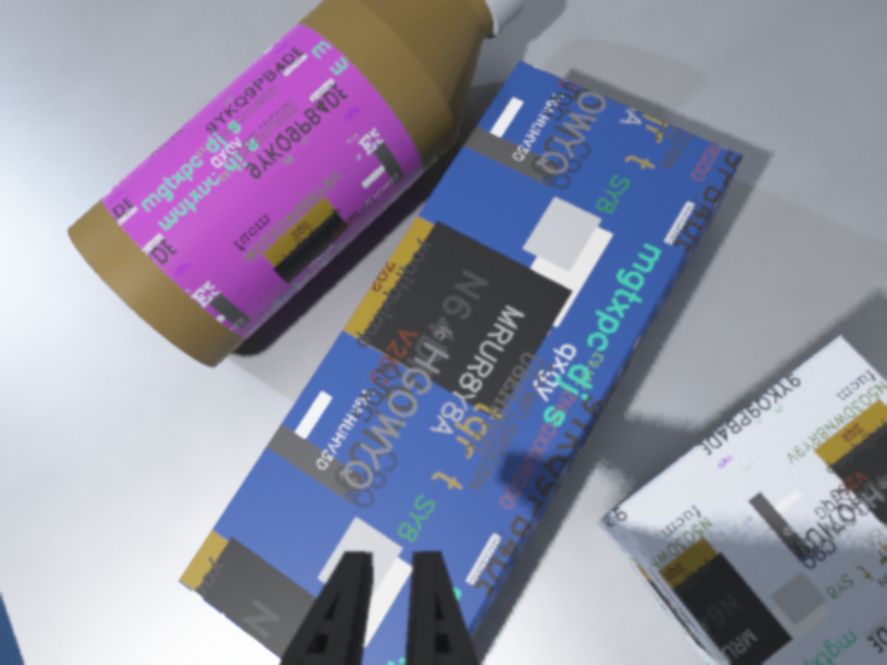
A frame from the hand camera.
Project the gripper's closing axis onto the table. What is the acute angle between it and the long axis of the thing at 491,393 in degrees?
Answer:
58
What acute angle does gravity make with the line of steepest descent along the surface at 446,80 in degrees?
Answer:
24
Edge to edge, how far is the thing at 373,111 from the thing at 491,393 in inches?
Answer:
0.4
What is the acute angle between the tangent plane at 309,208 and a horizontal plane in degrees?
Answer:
59
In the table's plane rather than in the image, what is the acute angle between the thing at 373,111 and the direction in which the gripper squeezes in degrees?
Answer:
44
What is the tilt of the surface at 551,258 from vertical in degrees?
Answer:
90
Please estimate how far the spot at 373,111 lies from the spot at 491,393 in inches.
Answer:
3.8
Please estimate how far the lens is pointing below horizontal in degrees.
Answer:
71
